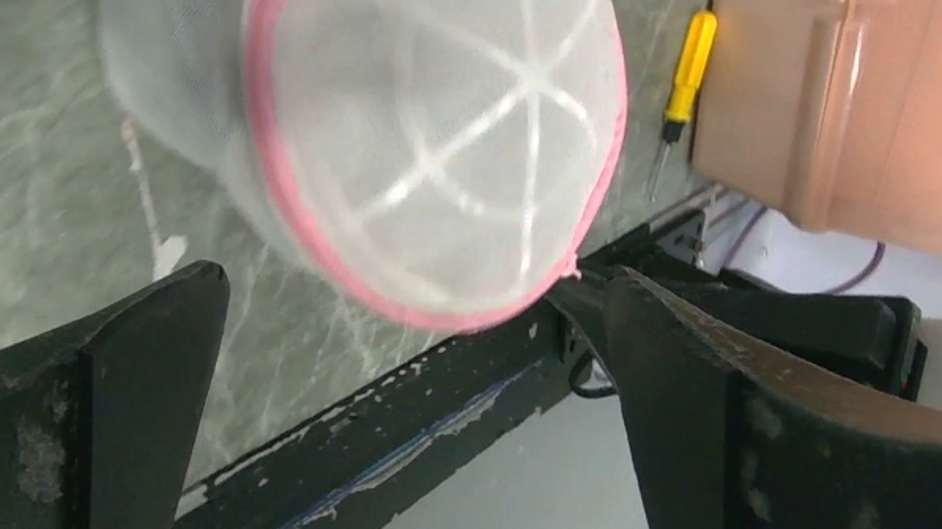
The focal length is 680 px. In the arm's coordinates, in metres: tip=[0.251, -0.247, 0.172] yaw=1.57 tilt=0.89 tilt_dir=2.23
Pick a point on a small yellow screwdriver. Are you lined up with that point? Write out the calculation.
Small yellow screwdriver: at (686, 74)
Spot straight below the gripper: (291, 210)
Error right in the picture ≈ 0.402 m
Error up in the picture ≈ -0.037 m, after correcting for the viewing angle (in raw pixels, the point is above the landing spot)
Picture right, in the arm's axes = (cos(yaw), sin(yaw)) = (cos(1.57), sin(1.57)) = (0.001, 1.000)
Picture up, in the arm's axes = (-sin(yaw), cos(yaw)) = (-1.000, 0.001)
Move = error right · picture right + error up · picture up = 0.402 · (0.001, 1.000) + (-0.037) · (-1.000, 0.001) = (0.037, 0.402) m
Goal = tip + move = (0.251, -0.247) + (0.037, 0.402) = (0.288, 0.155) m
Distance to move = √(0.037² + 0.402²) = 0.404 m
Lined up (within 0.02 m)? 0.404 ≥ 0.02, so no
